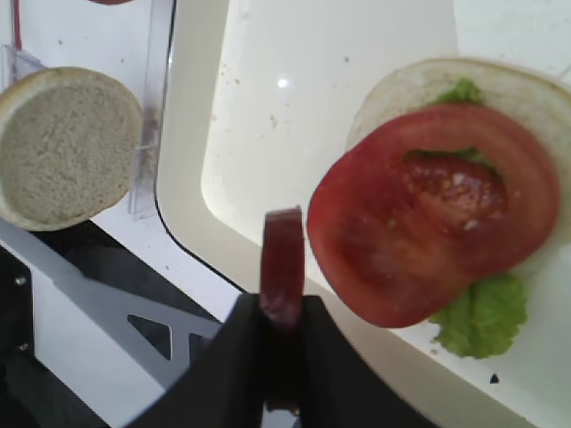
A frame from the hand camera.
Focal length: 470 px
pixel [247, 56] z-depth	21.4 centimeters
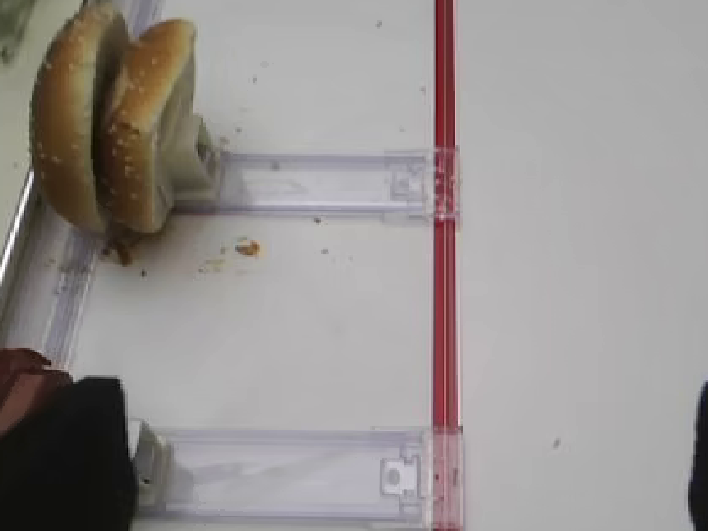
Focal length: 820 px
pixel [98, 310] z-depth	37.1 centimeters
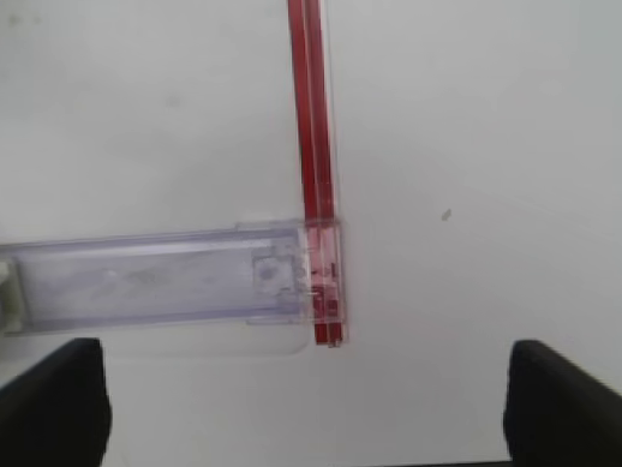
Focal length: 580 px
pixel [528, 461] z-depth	11.0 centimeters
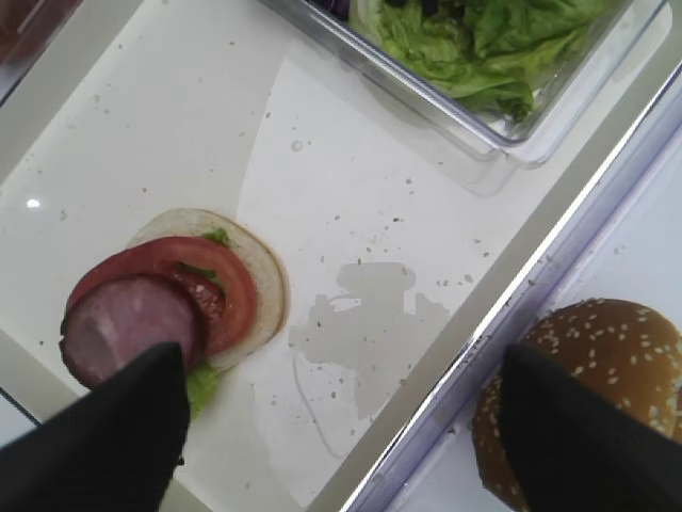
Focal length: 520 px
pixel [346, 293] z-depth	26.4 centimeters
